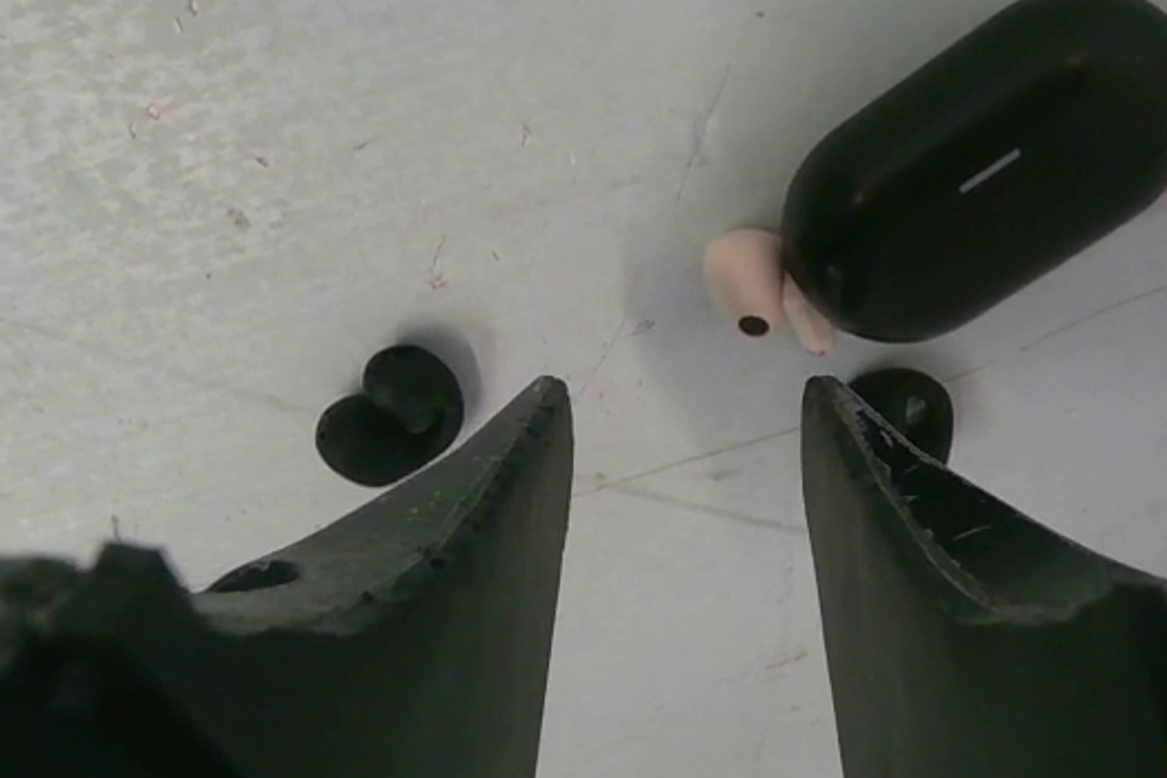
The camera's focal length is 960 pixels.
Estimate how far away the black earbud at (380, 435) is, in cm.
17.2
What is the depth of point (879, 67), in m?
0.151
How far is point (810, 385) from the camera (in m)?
0.142
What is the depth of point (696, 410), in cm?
18.3
